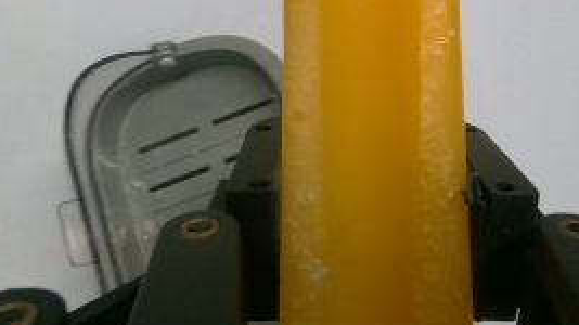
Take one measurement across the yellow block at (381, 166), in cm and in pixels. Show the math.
Actual size ≈ 3.2 cm
Edge pixels: (282, 166), (465, 166)
Apparent size = 465 - 282 = 183 px
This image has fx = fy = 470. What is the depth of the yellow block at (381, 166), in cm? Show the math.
Distance = focal length * actual size / apparent size = 470 * 3.2 / 183 = 8.2 cm
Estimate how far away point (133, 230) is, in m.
0.178
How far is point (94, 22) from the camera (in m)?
0.221
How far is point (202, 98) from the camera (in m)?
0.185
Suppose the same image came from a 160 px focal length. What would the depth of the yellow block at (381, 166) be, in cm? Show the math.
Distance = focal length * actual size / apparent size = 160 * 3.2 / 183 = 2.8 cm
